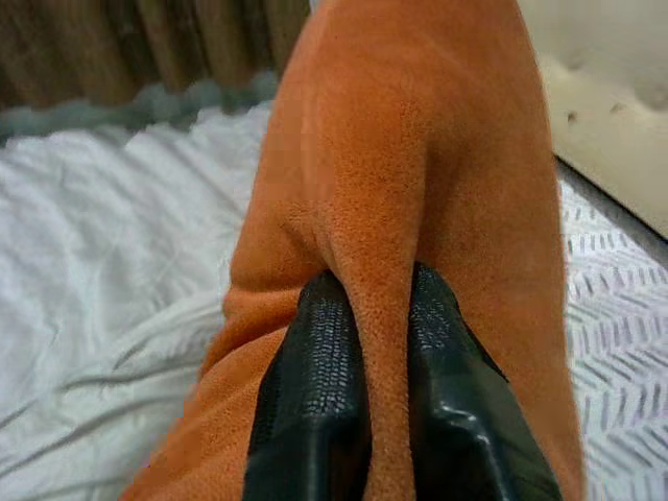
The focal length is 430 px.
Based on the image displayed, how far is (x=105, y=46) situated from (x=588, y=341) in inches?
38.75

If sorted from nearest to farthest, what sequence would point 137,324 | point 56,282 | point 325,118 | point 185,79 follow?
point 325,118, point 137,324, point 56,282, point 185,79

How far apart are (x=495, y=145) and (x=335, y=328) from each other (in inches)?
3.24

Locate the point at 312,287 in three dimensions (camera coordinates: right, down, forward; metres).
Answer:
(-0.004, 0.006, 0.074)

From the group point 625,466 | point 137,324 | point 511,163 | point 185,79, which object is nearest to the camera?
point 511,163

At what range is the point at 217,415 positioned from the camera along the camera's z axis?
0.310 ft

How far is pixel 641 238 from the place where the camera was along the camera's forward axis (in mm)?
540

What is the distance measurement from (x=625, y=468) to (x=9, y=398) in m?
0.613

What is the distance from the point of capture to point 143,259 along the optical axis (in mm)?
612

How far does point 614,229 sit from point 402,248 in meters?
0.627

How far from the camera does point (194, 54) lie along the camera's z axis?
917 mm

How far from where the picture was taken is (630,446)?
1.197 feet

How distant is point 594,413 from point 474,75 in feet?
1.279

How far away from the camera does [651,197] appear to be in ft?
1.588

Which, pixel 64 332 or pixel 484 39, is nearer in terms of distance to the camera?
pixel 484 39

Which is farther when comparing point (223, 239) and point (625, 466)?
point (223, 239)

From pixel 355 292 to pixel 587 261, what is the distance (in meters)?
0.563

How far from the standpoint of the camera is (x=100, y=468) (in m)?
0.347

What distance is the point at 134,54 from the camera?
90.2cm

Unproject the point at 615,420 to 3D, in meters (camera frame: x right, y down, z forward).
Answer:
(0.260, 0.157, 0.380)

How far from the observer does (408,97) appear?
92 millimetres

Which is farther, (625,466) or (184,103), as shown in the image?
(184,103)

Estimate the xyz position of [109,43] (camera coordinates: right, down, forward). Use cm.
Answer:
(-46.1, -42.5, 84.0)
